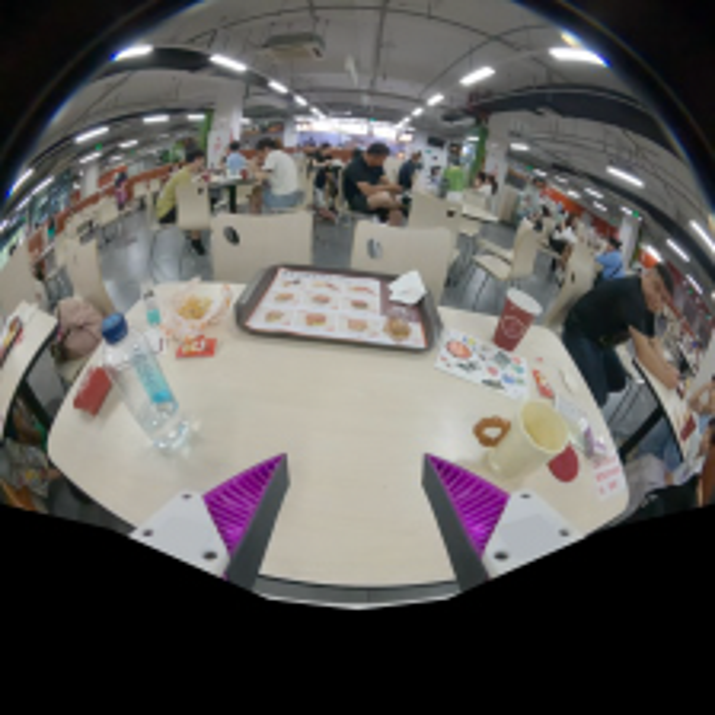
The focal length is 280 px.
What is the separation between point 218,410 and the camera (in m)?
0.377

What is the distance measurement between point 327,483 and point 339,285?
18.98 inches

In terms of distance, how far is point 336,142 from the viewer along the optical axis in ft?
18.829

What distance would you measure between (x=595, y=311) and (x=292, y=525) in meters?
1.496

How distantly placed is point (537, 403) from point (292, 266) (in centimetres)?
65.0

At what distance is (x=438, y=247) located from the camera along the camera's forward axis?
32.75 inches

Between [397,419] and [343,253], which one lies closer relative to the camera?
[397,419]

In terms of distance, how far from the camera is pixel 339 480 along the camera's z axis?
1.080ft

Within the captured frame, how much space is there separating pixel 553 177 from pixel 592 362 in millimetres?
7271

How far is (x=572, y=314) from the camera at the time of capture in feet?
3.823

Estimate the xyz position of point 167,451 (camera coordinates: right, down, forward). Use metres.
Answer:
(-0.265, 0.132, 0.300)

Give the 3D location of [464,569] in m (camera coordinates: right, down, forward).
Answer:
(0.035, 0.071, 0.066)

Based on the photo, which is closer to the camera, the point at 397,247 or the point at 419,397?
the point at 419,397

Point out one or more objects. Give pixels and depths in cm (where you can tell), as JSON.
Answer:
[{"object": "pale table", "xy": [352, 416], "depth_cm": 40.6}, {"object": "clear plastic water bottle", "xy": [138, 365]}, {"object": "red cup", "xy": [515, 320], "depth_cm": 52.3}, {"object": "seated person", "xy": [627, 320]}, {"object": "tray", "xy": [336, 308], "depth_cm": 59.7}, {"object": "pale cup", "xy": [544, 429], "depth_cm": 33.3}]

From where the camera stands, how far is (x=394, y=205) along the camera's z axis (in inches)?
91.33

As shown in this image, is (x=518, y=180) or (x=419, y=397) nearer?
(x=419, y=397)

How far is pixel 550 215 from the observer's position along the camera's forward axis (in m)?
4.248

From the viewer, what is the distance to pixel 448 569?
245mm
